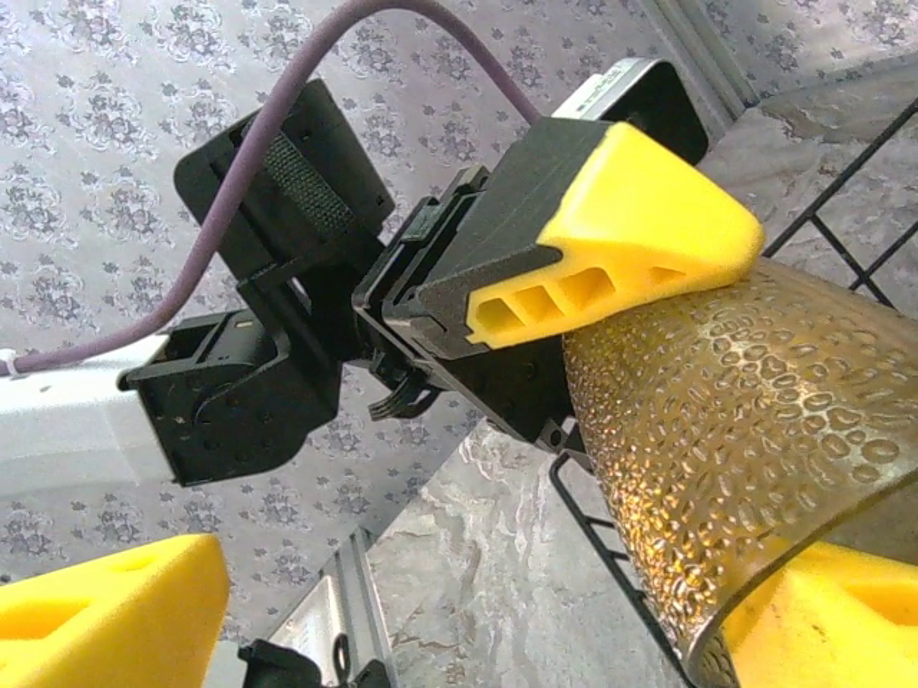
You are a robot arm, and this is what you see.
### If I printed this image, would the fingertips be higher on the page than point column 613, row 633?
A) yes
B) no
A)

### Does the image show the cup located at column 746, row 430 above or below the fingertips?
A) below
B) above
B)

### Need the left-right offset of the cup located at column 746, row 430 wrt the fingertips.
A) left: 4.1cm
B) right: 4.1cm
B)

